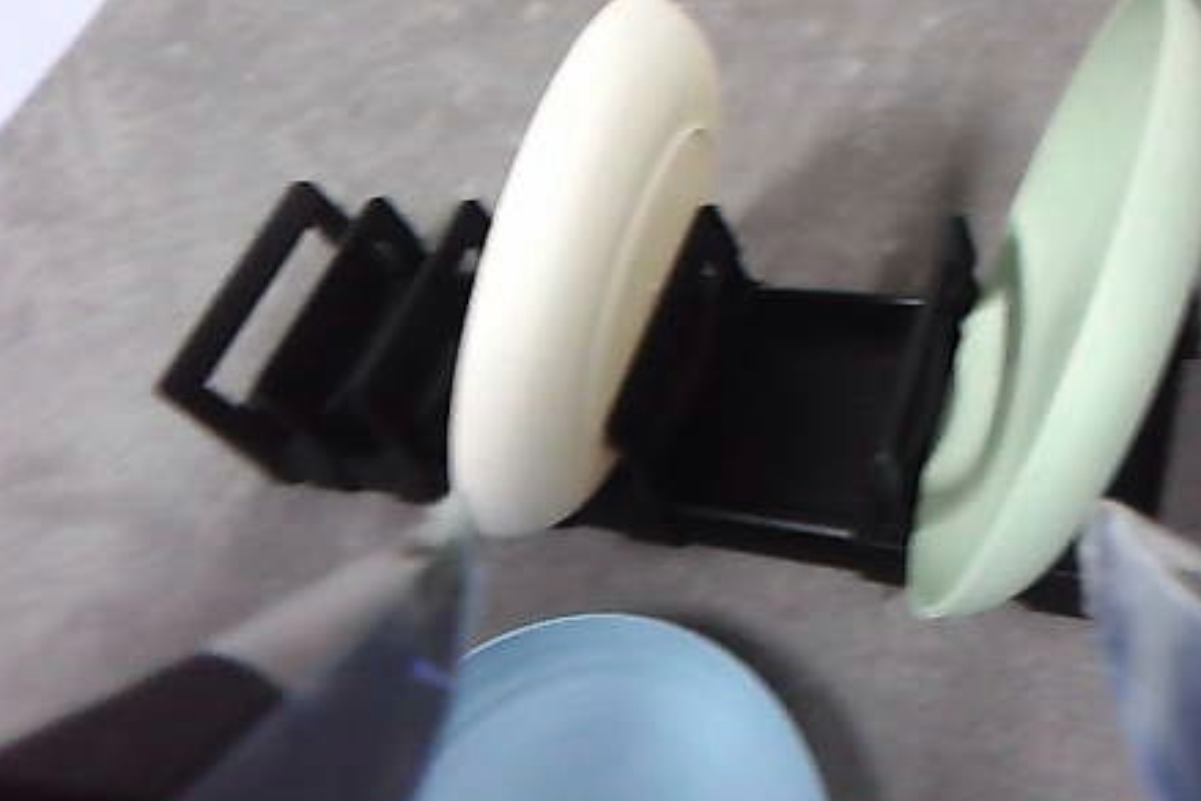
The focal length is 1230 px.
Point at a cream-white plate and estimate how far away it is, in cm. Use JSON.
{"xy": [588, 292], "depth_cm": 35.6}
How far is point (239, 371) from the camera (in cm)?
61.2
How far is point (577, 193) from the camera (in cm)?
34.4
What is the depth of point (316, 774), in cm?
9.5
